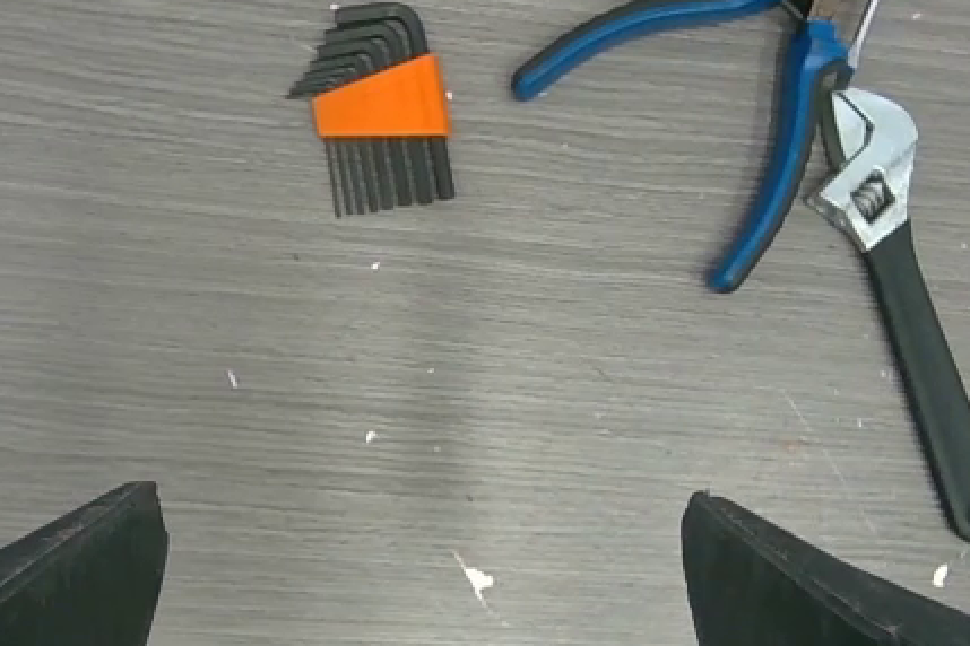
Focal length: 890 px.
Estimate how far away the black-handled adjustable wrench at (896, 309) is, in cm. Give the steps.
Real span ≈ 17.7 cm
Opposite edges: (844, 92), (948, 520)
Apparent span = √((948 - 844)² + (520 - 92)²) = 440 px
Depth = focal length · real span / apparent span = 890 · 17.7 / 440 = 35.8 cm
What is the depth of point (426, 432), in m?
0.344
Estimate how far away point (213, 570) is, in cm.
33.7
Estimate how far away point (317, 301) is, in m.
0.341
